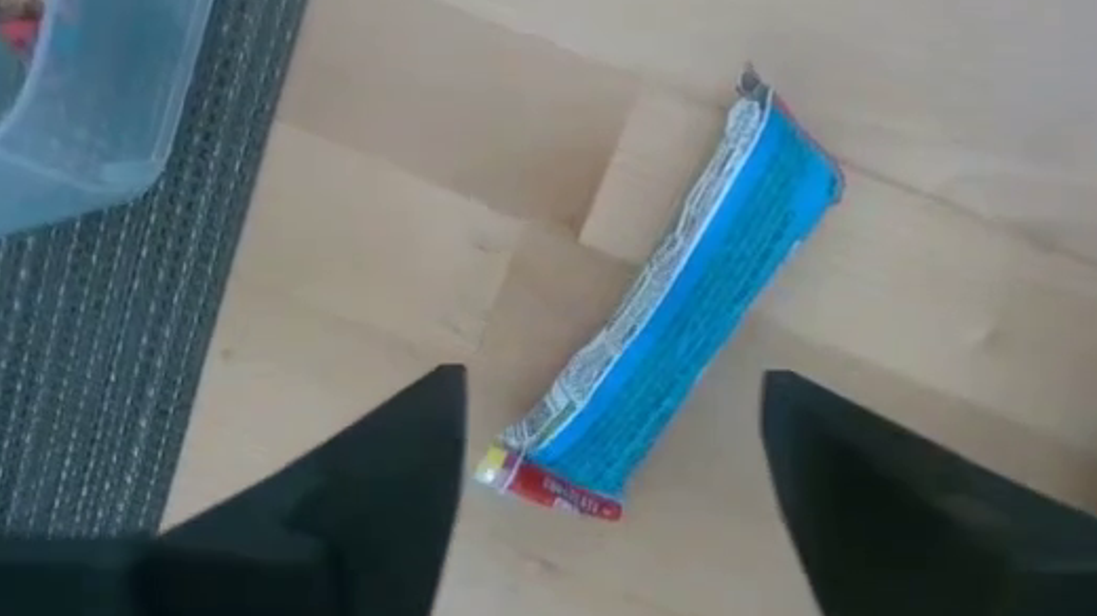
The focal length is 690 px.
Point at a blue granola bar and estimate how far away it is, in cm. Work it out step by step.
Location: (671, 323)
Edge pixels: (542, 503), (798, 124)
Size in pixels = sqrt((798 - 542)^2 + (503 - 124)^2) = 457 px
True size: about 12.1 cm
Depth = focal length * true size / size in pixels = 690 * 12.1 / 457 = 18.3 cm
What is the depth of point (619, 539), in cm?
20.6
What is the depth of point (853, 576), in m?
0.08
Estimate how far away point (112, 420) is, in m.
0.22
